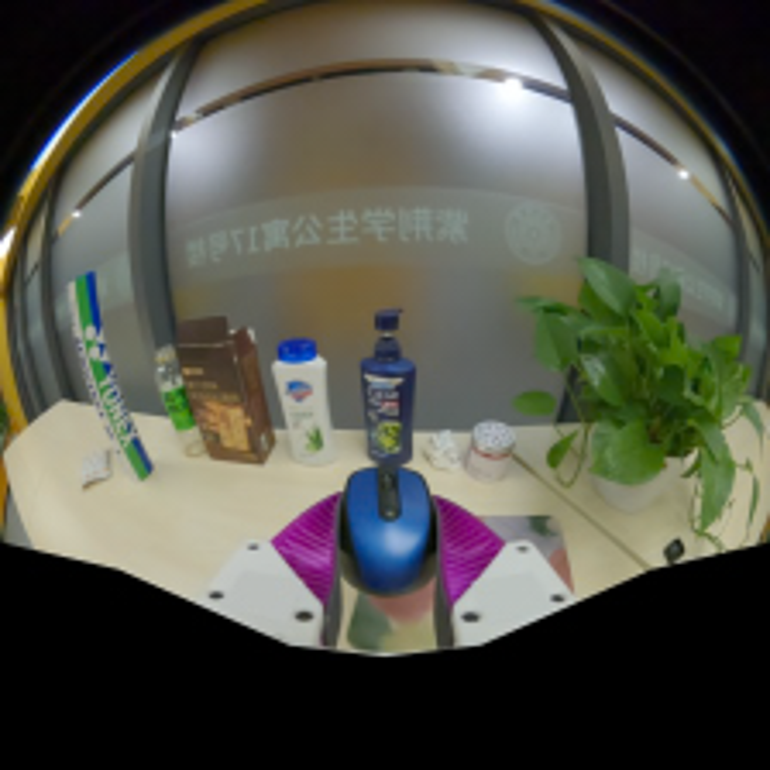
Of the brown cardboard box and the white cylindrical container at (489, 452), the white cylindrical container is less tall.
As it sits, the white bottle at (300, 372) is 20.1cm tall.
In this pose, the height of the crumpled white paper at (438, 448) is 3.7cm.
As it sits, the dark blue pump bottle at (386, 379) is 23.4cm tall.
